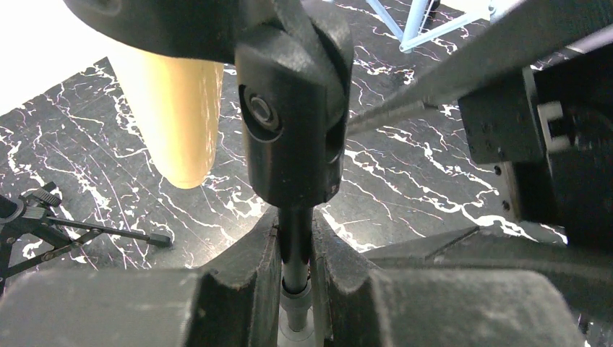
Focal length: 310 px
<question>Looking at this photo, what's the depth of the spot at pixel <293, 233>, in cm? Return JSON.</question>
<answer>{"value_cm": 10.5}</answer>
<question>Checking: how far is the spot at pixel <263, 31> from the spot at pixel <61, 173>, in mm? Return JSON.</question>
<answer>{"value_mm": 431}</answer>
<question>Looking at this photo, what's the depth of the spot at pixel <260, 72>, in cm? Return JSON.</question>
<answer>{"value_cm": 6.5}</answer>
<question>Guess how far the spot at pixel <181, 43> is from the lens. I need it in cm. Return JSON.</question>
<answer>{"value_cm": 6.7}</answer>
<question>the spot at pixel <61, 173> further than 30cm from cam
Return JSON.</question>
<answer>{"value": true}</answer>
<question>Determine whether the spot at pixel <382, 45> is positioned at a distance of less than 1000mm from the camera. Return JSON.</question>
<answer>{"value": true}</answer>
